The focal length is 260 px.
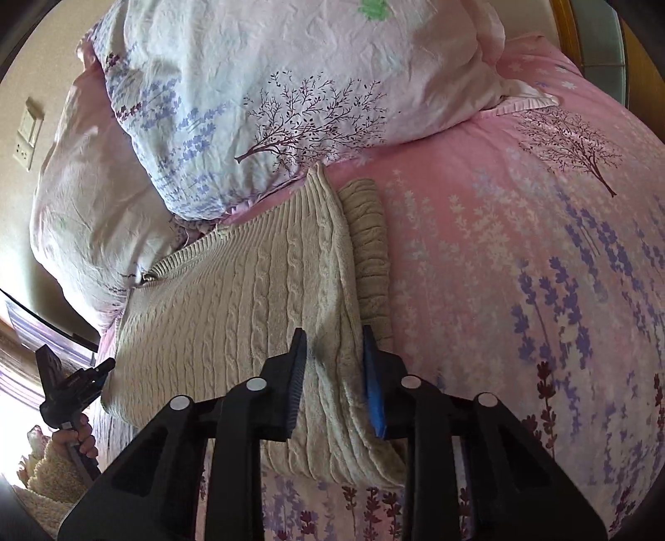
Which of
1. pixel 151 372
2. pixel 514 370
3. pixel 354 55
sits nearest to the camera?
pixel 514 370

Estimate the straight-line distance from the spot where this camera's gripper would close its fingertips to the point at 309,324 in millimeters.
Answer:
20

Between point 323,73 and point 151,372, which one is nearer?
point 323,73

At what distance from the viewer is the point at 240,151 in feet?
0.675

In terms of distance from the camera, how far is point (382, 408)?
2.75 inches

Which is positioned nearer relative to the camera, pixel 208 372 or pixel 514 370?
pixel 514 370

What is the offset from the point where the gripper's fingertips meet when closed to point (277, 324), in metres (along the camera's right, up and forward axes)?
(-0.035, 0.003, 0.026)

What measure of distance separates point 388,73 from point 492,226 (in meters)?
0.131

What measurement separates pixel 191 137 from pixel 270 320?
0.188 meters

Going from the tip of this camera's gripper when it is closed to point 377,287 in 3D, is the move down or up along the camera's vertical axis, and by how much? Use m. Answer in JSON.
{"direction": "up", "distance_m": 0.027}

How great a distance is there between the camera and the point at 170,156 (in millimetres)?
212

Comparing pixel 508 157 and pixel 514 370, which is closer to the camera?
pixel 514 370

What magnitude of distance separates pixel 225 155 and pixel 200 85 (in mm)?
74

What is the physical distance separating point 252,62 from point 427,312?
21.8cm

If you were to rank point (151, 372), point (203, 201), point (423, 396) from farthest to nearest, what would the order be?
point (203, 201)
point (151, 372)
point (423, 396)

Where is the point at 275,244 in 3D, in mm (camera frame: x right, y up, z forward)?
(-44, 20, 194)

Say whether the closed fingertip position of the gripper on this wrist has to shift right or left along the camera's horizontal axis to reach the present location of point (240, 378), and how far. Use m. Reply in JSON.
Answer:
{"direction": "left", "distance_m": 0.060}

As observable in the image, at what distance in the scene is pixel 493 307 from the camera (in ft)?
0.382

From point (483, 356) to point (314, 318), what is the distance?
9.4 cm

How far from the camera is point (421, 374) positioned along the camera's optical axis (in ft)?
0.395

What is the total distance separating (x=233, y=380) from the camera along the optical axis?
0.151 meters

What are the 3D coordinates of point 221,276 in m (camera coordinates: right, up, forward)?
(-0.099, -0.006, 0.214)

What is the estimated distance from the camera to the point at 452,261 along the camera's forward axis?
0.142m

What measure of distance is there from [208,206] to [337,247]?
0.653 ft

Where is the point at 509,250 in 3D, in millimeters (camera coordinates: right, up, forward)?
(104, 11, 124)

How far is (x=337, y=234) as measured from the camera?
156 mm

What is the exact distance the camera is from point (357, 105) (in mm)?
168
